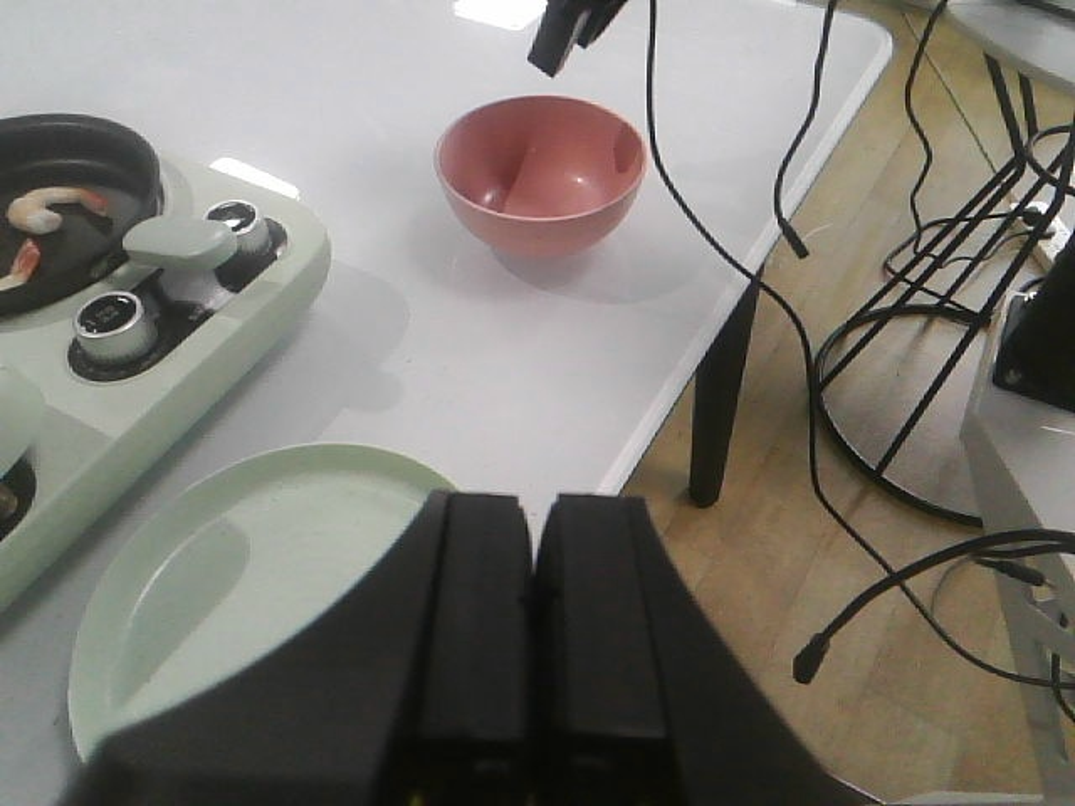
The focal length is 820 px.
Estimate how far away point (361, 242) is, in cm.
55.5
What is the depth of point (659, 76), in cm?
69.5
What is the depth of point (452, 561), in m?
0.095
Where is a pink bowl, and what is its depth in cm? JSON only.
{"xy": [540, 172], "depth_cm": 56.9}
